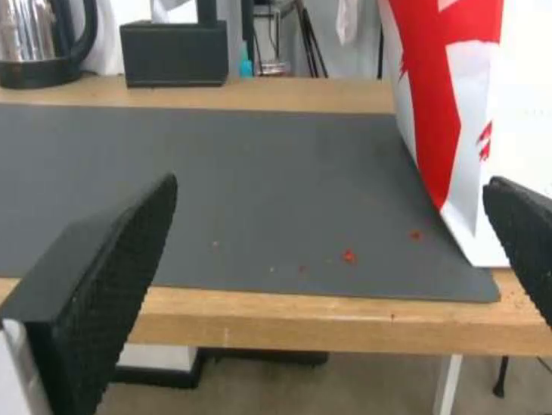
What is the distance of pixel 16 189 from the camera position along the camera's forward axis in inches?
15.79

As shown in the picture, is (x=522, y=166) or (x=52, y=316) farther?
(x=522, y=166)

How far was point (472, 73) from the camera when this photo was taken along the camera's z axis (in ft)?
0.76

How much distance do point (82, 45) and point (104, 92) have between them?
0.14m

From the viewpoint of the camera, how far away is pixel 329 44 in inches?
108.43

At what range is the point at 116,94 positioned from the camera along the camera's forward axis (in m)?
0.73

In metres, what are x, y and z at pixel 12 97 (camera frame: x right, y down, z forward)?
(-0.495, -0.156, 0.709)

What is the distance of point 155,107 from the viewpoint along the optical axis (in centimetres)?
64.3

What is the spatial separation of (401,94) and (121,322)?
283mm

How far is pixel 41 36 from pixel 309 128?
59.7cm

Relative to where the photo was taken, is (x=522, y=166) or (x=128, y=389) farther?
(x=128, y=389)

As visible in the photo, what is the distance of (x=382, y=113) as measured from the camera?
0.62 m

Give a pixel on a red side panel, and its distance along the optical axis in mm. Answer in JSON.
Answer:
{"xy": [449, 29], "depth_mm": 242}

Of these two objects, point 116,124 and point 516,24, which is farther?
point 116,124

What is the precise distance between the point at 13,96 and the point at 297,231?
68.6 cm

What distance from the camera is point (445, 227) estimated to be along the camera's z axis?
296mm

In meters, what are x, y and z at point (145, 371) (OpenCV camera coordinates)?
(-0.441, 0.417, 1.291)

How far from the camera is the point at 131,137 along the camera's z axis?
1.730ft
